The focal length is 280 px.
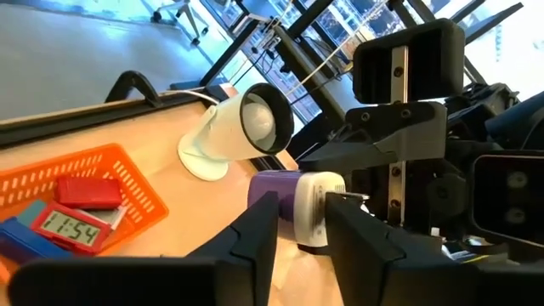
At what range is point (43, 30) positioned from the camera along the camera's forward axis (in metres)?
1.52

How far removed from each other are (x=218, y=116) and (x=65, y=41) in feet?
5.70

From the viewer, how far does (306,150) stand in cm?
102.2

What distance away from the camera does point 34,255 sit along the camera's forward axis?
9.56 inches

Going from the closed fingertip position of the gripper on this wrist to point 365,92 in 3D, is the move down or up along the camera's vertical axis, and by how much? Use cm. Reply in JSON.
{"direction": "up", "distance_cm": 6.2}

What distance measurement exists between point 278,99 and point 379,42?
0.28 metres

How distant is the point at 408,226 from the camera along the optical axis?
16.8 centimetres

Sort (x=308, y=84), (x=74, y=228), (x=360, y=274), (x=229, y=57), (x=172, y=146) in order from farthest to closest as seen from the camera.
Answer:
(x=229, y=57) > (x=308, y=84) > (x=172, y=146) > (x=74, y=228) > (x=360, y=274)

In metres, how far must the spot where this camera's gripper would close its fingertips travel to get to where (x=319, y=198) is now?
0.008

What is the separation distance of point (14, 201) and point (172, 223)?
17.5 cm

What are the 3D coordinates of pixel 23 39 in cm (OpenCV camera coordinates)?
(-128.6, -59.5, 139.6)

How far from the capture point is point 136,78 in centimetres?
46.9

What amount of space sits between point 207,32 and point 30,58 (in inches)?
73.81

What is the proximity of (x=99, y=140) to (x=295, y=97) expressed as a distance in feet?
2.28

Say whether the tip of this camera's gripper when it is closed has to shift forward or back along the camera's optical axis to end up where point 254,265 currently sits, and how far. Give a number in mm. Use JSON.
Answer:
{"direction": "back", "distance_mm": 50}

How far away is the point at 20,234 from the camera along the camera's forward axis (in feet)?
0.79

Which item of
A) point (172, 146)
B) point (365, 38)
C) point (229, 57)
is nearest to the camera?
point (172, 146)

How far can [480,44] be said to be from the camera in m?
2.67

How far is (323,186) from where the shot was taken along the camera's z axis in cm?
10.9

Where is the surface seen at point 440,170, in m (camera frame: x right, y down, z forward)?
(0.096, 0.009, 0.159)

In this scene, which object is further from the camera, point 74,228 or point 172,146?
point 172,146

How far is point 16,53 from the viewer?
1326 mm

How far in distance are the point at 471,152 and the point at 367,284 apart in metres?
0.14

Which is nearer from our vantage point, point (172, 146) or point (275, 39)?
point (172, 146)

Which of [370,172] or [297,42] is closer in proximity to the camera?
[370,172]

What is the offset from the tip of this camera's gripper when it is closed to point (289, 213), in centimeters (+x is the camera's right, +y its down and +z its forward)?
(-0.4, 0.3, -0.4)

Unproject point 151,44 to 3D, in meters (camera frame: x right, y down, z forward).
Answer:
(-0.986, -0.892, 2.192)
